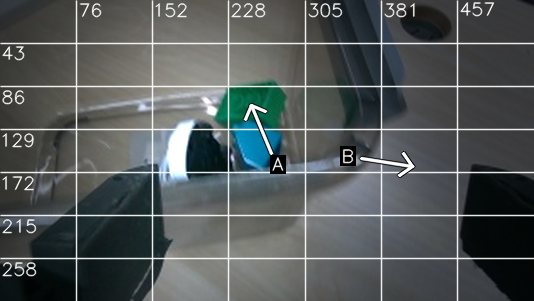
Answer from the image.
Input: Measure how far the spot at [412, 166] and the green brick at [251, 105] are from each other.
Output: 13.2 cm
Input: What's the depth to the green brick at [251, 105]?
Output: 27.0 cm
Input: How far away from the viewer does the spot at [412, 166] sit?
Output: 28.1 cm
